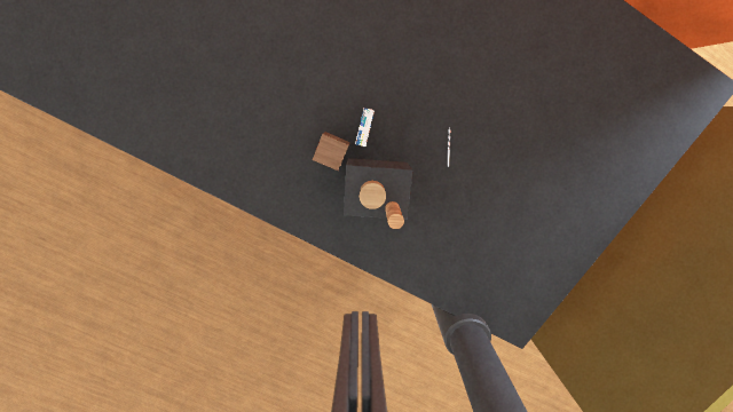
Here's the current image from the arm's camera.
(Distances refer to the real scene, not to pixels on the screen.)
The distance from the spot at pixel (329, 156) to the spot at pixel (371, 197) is 94 mm.
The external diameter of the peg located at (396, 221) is 22 mm.
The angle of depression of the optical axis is 73°.
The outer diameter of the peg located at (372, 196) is 39 mm.
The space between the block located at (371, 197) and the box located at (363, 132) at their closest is 28 mm.
